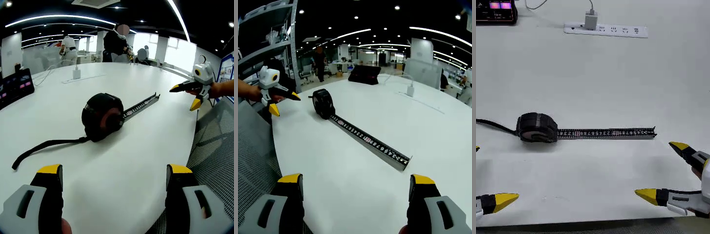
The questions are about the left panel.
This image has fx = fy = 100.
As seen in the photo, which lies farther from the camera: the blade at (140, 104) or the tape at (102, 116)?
blade
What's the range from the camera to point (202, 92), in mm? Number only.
260
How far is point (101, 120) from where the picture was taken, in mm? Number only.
167
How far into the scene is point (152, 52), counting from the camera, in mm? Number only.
4483
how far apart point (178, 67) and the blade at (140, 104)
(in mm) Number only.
5312
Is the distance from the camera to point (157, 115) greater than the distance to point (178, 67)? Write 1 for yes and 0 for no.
0
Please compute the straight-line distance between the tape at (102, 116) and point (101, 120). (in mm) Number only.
7
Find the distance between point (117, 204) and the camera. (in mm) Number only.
106
